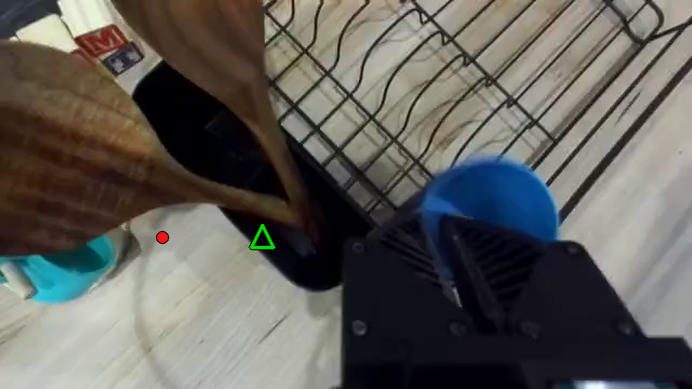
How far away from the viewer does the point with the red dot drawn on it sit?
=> 33 centimeters.
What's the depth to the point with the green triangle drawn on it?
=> 23 centimeters.
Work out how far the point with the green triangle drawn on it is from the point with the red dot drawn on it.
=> 14 centimeters.
